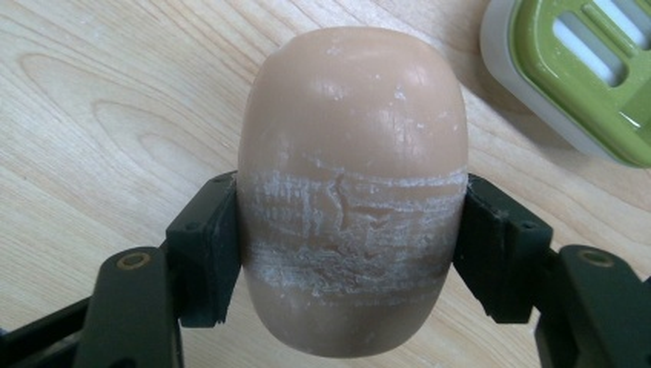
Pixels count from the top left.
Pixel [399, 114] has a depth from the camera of 6.7 centimeters.
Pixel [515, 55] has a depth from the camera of 11.5 centimeters.
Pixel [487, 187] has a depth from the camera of 8.9 centimeters.
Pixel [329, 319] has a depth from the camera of 7.9 centimeters.
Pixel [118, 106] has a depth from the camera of 13.8 centimeters.
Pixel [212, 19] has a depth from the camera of 13.0 centimeters.
